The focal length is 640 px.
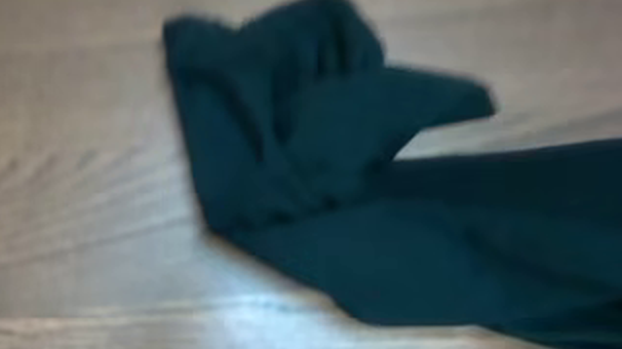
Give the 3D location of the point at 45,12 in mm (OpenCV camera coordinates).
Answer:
(-217, -134, 491)

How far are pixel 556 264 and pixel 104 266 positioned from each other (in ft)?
1.068

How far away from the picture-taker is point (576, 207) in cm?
50.4

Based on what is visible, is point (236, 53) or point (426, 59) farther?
point (426, 59)

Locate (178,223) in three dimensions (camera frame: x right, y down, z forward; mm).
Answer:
(-101, 37, 470)

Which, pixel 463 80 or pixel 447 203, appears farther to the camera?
pixel 463 80

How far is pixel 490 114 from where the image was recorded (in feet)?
1.733

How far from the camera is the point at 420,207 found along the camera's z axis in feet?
1.582

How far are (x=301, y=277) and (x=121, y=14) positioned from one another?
0.255 meters

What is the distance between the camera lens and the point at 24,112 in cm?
47.0

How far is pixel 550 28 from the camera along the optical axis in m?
0.555

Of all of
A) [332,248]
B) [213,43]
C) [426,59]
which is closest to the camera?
[332,248]

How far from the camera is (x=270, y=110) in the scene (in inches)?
18.64

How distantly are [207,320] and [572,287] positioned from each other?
0.850ft

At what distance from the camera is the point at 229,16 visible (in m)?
0.515

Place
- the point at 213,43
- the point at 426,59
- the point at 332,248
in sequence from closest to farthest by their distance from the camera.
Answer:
the point at 332,248 → the point at 213,43 → the point at 426,59

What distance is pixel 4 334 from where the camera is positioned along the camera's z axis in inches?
16.92

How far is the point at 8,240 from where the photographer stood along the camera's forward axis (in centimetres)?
44.5

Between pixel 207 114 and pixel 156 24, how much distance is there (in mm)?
94

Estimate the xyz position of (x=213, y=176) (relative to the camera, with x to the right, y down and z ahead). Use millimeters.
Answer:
(-73, 1, 465)

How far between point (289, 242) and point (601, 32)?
0.314 m

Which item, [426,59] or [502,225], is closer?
[502,225]

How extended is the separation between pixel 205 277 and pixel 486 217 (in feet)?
0.685
